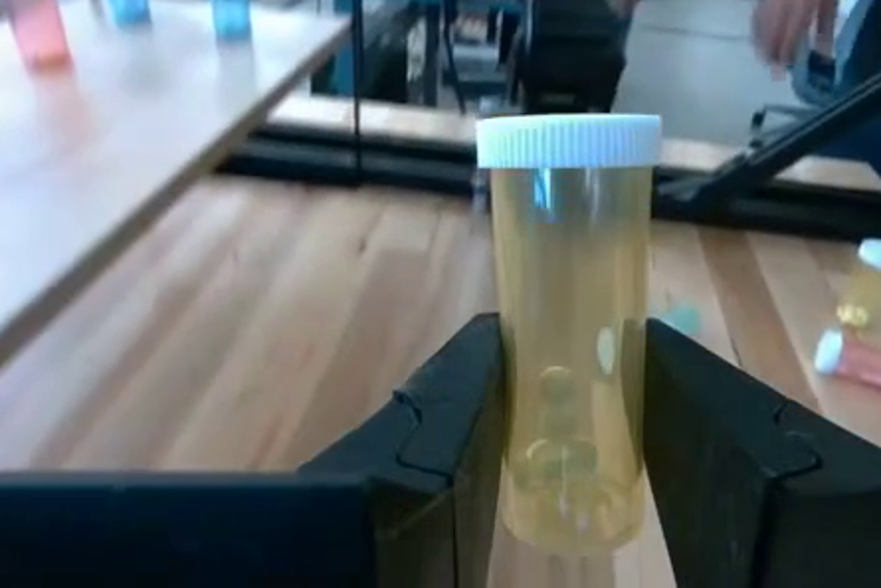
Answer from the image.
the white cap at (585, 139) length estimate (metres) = 0.03
